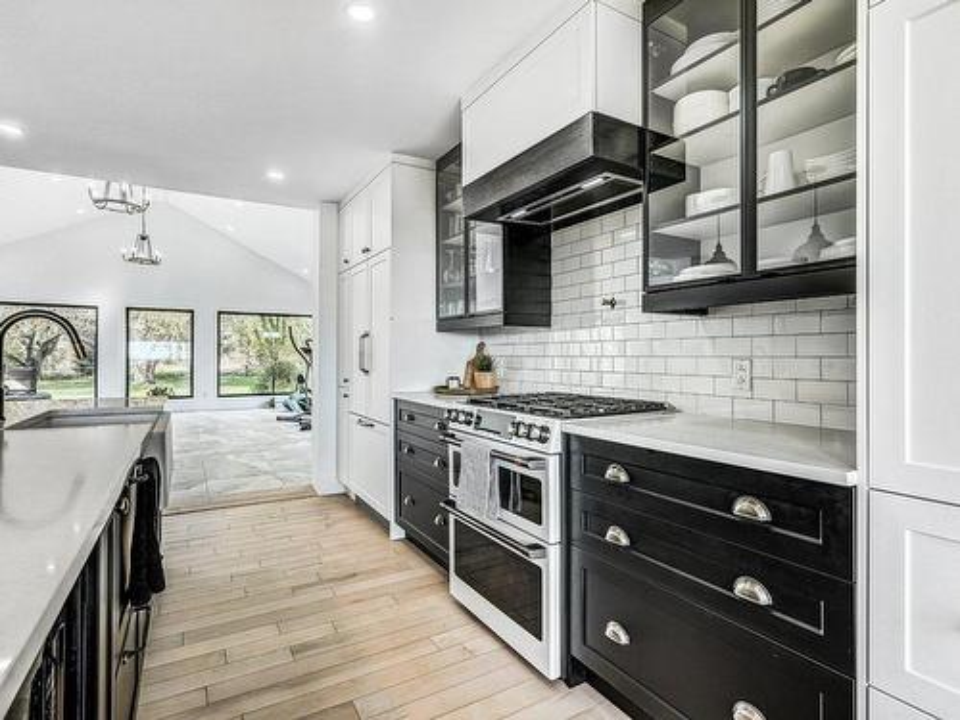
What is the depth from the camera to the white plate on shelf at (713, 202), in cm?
182.3
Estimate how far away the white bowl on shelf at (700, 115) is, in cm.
189.5
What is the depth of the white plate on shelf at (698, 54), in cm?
187.0
